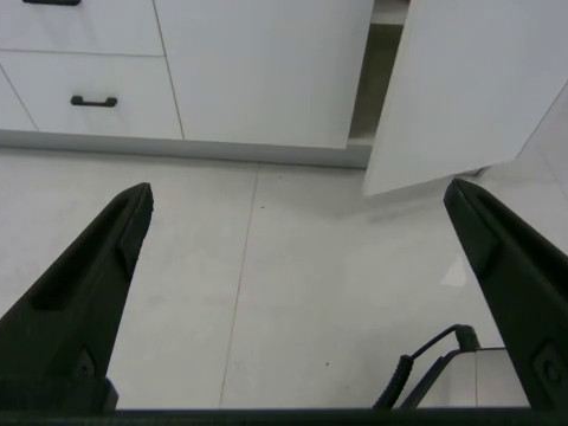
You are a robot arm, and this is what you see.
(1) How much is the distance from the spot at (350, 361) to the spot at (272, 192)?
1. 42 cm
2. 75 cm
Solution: 1
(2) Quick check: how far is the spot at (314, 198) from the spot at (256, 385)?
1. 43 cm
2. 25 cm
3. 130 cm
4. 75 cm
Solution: 1
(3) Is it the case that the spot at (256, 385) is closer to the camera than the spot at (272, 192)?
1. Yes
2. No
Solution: 1
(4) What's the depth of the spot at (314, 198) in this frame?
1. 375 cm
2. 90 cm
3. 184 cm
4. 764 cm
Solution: 2
